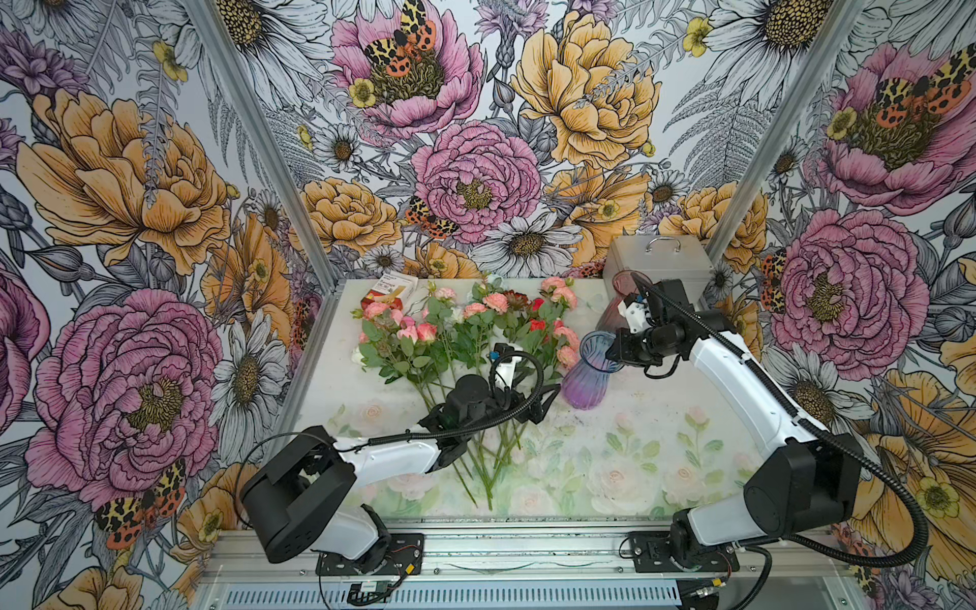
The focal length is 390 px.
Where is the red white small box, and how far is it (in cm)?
(394, 288), 116.7 cm
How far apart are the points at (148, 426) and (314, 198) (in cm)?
65.5
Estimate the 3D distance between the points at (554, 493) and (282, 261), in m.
0.885
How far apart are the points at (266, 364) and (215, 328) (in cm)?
19.5
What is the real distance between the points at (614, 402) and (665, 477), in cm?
19.6
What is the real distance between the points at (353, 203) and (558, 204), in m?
0.565
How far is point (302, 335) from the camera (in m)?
1.117
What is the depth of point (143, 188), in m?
0.614
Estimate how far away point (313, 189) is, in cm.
102.7
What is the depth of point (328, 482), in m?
0.439
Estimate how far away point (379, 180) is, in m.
1.010
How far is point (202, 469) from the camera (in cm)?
73.5
